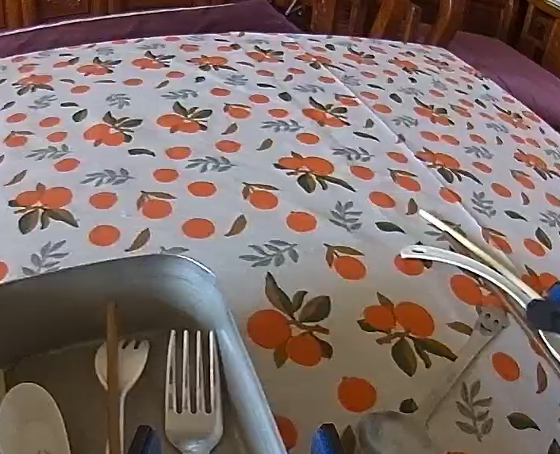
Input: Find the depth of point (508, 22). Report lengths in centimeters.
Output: Point (508, 22) lies at roughly 145.3 cm from the camera.
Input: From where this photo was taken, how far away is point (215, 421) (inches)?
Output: The z-distance from the camera to point (215, 421) is 8.2 in.
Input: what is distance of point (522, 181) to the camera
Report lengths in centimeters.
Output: The depth of point (522, 181) is 45.3 cm.
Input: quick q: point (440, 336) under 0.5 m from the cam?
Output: Yep
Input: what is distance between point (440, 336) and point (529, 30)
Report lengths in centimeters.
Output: Point (440, 336) and point (529, 30) sit about 153.2 cm from each other.
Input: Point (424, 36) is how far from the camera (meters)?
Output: From the lens, point (424, 36) is about 0.948 m away.
